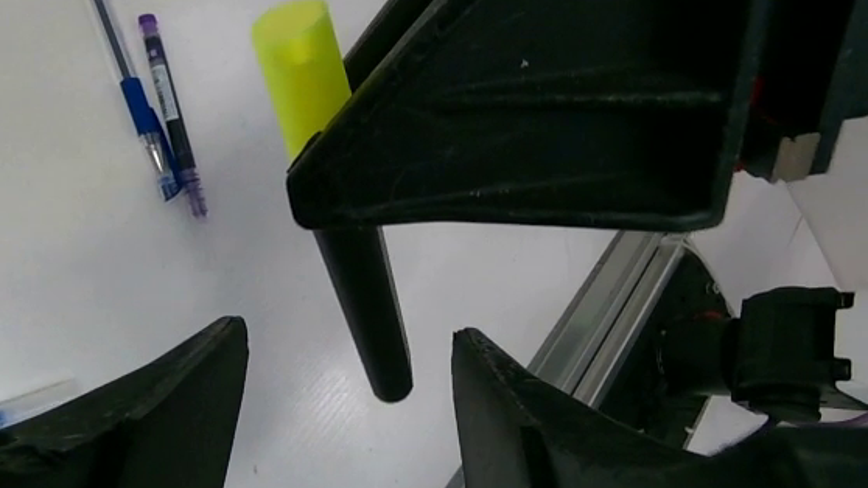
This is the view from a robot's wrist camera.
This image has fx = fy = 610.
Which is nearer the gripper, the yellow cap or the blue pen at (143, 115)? the yellow cap
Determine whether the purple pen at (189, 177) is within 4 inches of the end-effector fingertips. no
